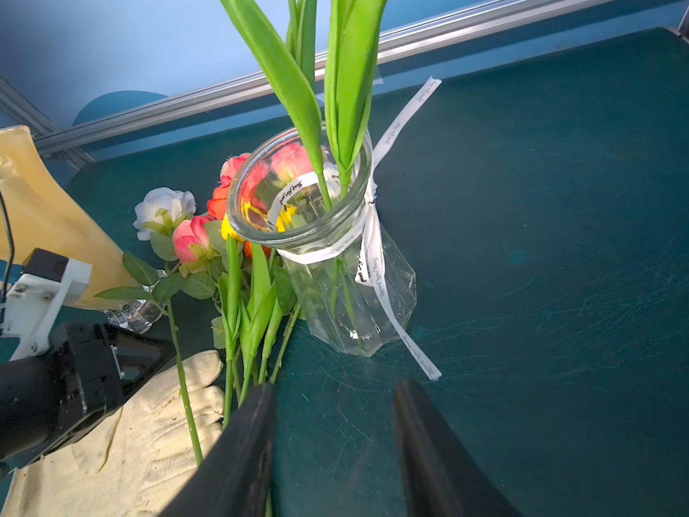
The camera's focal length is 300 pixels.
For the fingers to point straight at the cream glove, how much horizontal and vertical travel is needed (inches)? left by 8.1 inches and down by 9.7 inches
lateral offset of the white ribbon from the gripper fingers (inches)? right by 1.1 inches
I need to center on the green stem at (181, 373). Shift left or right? left
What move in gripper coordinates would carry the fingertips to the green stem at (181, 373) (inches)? left by 6.1 inches, down by 7.0 inches and forward by 6.2 inches
